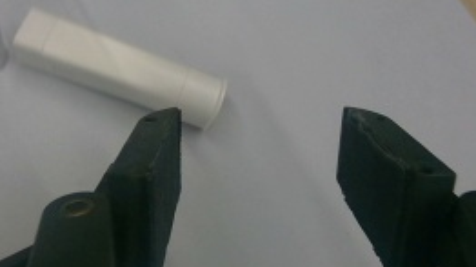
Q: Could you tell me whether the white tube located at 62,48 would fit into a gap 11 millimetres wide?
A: no
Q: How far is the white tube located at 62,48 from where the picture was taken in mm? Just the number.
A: 159
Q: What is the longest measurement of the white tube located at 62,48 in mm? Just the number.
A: 86
